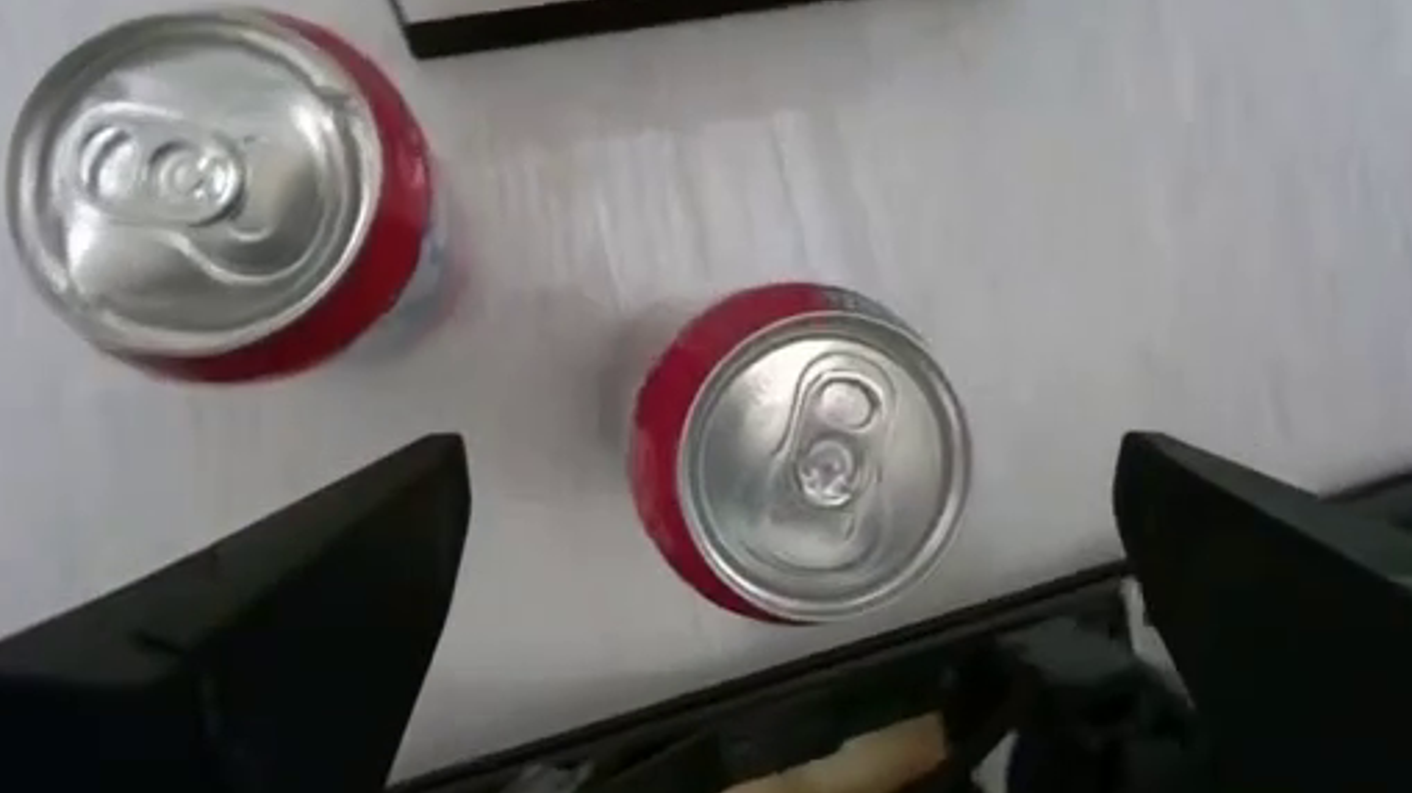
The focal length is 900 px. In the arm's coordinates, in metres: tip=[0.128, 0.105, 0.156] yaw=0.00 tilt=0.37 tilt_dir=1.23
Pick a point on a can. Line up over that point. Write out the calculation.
Can: at (797, 428)
Spot straight below the gripper: (747, 435)
Error right in the picture: about 0.008 m
Error up in the picture: about 0.001 m
Picture right, in the arm's axes = (cos(yaw), sin(yaw)) = (cos(0.00), sin(0.00)) = (1.000, 0.000)
Picture up, in the arm's axes = (-sin(yaw), cos(yaw)) = (0.000, 1.000)
Move = error right * picture right + error up * picture up = 0.008 * (1.000, 0.000) + 0.001 * (0.000, 1.000) = (0.008, 0.001) m
Goal = tip + move = (0.128, 0.105) + (0.008, 0.001) = (0.136, 0.106) m
Length of the move = sqrt(0.008^2 + 0.001^2) = 0.008 m
Lined up to begin with (within 0.02 m)? 0.008 < 0.02, so yes
